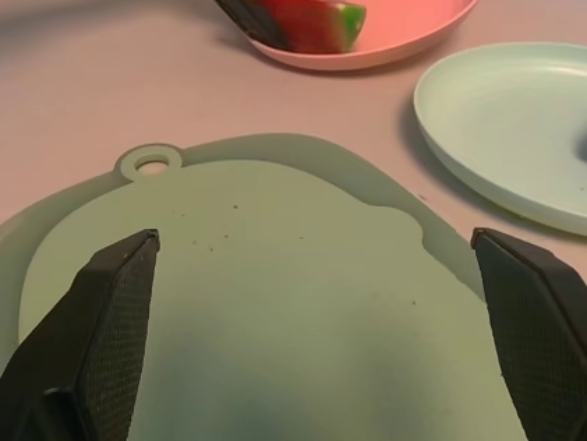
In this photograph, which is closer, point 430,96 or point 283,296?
point 283,296

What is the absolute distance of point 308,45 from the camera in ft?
1.267

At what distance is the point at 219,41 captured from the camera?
0.414 meters

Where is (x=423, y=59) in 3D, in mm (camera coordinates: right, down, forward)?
(92, -114, 392)

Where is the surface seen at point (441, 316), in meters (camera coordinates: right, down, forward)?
(0.059, 0.038, 0.222)

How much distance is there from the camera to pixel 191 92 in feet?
1.170

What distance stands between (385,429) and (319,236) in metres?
0.090

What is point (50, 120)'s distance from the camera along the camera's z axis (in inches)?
12.74

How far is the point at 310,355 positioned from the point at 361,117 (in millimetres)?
180

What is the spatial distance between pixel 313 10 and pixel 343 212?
0.180m

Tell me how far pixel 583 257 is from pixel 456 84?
0.132m

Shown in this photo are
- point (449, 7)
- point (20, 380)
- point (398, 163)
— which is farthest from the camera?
point (449, 7)

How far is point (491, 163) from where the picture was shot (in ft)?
0.988

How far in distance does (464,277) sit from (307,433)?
97 millimetres

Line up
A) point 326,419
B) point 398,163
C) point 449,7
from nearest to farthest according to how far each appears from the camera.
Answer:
point 326,419, point 398,163, point 449,7

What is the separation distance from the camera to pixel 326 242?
0.247 metres

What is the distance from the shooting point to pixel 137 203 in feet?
0.842

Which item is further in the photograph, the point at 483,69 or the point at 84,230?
the point at 483,69

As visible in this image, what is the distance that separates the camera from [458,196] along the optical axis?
0.291m

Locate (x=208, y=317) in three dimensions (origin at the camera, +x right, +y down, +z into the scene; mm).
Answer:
(-34, 38, 215)

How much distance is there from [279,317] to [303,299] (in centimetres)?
1.3

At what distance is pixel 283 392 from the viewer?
0.197 m
